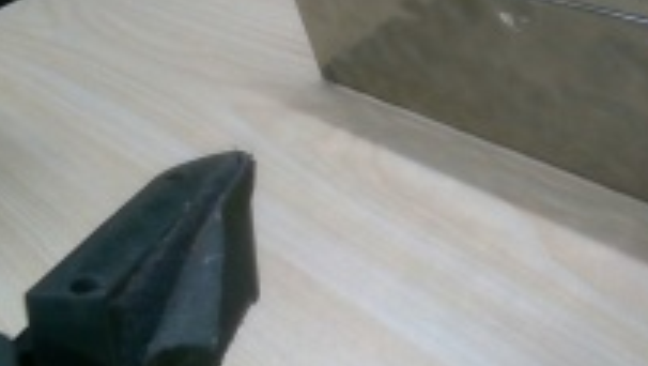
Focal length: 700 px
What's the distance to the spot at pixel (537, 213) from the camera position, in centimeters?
24.7 cm

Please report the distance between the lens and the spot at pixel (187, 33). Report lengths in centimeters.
43.6 cm

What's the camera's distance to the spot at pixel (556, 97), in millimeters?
234 mm

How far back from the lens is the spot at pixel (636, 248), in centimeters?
22.3 cm

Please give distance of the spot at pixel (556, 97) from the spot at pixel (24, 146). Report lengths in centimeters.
27.6 cm

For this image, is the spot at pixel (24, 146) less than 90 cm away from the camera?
yes

